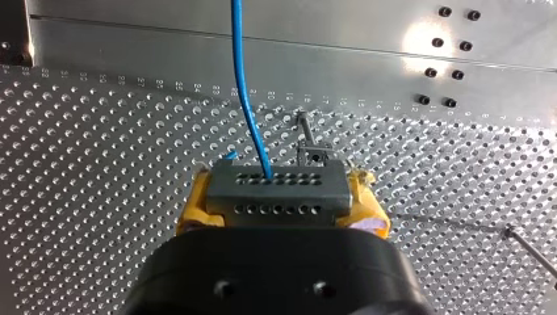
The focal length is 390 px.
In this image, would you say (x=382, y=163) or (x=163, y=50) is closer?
(x=163, y=50)

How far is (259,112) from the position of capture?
43.6 centimetres

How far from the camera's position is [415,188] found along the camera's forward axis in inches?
18.59

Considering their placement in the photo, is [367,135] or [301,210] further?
[367,135]

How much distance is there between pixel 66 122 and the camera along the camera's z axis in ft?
1.439

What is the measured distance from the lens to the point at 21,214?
48.4cm

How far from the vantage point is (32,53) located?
0.410 meters

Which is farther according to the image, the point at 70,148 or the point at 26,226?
the point at 26,226

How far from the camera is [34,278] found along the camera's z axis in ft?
1.699

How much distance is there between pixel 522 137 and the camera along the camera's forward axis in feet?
1.473

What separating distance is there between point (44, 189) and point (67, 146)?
67 millimetres

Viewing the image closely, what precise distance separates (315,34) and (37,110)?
31.3 centimetres

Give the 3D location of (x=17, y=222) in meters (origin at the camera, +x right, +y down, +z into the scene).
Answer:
(-0.320, 0.075, 0.486)

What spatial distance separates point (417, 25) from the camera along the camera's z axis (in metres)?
0.403

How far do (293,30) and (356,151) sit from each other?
0.152m

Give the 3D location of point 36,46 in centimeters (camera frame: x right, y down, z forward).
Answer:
(-24.9, -11.9, 40.8)

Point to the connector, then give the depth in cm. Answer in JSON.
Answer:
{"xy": [276, 193], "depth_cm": 11.9}

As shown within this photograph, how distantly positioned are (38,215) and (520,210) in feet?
1.937
